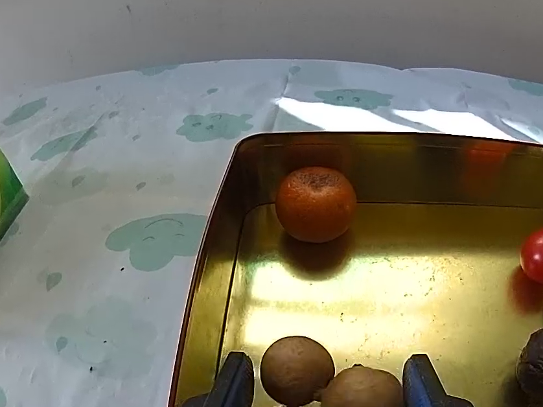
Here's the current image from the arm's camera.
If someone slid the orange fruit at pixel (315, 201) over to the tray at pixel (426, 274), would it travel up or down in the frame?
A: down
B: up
A
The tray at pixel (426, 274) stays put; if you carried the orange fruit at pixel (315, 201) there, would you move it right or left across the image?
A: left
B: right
B
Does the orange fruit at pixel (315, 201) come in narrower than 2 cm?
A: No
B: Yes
A
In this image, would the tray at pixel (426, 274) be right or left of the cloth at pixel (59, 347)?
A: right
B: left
A
